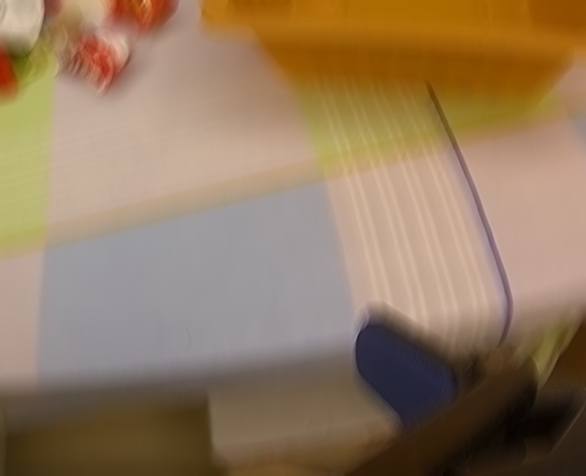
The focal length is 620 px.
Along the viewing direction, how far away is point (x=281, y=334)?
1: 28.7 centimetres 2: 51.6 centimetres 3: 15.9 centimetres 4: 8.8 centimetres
1

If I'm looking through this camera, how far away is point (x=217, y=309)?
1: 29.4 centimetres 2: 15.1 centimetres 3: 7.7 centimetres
1

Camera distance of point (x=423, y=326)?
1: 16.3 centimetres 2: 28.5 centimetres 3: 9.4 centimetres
2

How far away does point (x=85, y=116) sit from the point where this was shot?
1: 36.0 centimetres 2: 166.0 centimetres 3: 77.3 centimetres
1

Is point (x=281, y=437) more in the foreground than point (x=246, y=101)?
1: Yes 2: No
2

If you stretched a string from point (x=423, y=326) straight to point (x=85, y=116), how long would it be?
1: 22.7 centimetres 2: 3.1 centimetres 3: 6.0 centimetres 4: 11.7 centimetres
1

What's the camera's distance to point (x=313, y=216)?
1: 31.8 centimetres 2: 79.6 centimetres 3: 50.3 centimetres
1

